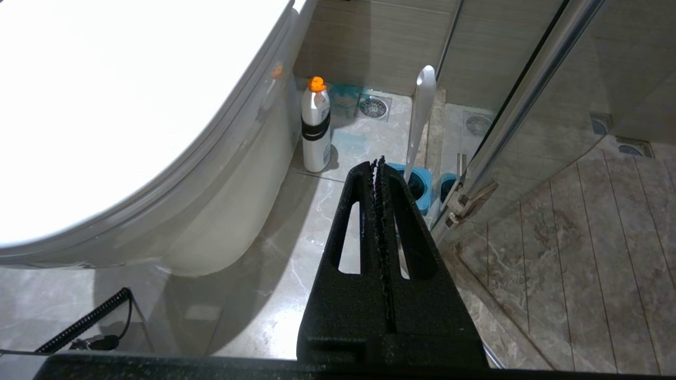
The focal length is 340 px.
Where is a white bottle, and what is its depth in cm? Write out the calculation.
Pixel: (315, 106)
Opposite edges: (302, 124), (329, 124)
Size in the image = 329 - 302 = 27 px
Physical size ≈ 5.6 cm
Distance = focal length · physical size / size in the image = 340 · 5.6 / 27 = 70.5 cm
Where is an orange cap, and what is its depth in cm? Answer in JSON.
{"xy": [315, 82], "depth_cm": 63.2}
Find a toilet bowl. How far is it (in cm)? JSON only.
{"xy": [151, 114], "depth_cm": 37.9}
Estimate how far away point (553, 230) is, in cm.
74.5
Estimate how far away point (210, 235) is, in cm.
59.0
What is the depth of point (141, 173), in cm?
33.6
